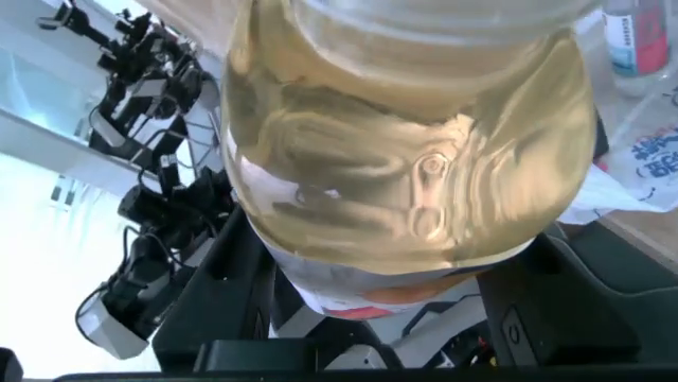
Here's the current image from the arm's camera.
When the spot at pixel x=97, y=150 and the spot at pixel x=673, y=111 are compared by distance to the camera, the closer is the spot at pixel x=673, y=111.
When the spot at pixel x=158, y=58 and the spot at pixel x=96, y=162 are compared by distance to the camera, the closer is the spot at pixel x=158, y=58.
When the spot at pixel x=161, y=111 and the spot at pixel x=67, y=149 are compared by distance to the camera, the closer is the spot at pixel x=161, y=111.
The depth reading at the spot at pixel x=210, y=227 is 0.57 meters.
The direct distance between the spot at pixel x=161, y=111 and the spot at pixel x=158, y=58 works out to 0.27 meters.
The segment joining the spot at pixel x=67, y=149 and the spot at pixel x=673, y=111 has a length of 2.76 meters.
